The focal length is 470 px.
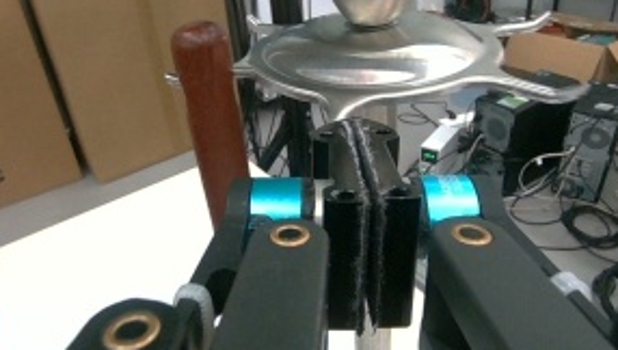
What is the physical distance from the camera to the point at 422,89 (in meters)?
0.12

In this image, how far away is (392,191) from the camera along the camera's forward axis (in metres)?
0.08

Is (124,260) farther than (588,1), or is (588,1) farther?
(588,1)

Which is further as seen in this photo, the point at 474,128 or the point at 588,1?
the point at 588,1

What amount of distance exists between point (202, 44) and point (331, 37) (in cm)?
4.2

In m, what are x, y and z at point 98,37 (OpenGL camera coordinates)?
(-0.831, 0.542, -1.802)

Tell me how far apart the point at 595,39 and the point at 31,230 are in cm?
270.0

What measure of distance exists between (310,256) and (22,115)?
211.7 cm

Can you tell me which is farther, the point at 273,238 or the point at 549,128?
the point at 549,128

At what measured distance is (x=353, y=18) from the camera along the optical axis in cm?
15.2

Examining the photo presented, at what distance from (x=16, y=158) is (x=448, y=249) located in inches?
85.84

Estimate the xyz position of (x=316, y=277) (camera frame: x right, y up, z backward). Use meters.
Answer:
(0.001, -0.013, -0.063)

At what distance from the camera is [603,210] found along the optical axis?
1.60 meters

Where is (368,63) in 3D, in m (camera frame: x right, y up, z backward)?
(0.017, 0.032, -0.133)

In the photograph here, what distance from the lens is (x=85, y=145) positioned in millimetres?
1947

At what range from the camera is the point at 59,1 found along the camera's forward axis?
1.68 metres

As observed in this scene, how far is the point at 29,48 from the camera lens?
175.5cm

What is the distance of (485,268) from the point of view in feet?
0.21

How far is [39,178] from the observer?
1971mm

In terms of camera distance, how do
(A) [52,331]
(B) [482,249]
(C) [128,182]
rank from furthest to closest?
(C) [128,182] > (A) [52,331] > (B) [482,249]

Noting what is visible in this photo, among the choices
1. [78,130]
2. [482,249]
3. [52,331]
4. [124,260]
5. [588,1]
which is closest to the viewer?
[482,249]

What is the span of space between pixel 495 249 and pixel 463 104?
2503 mm
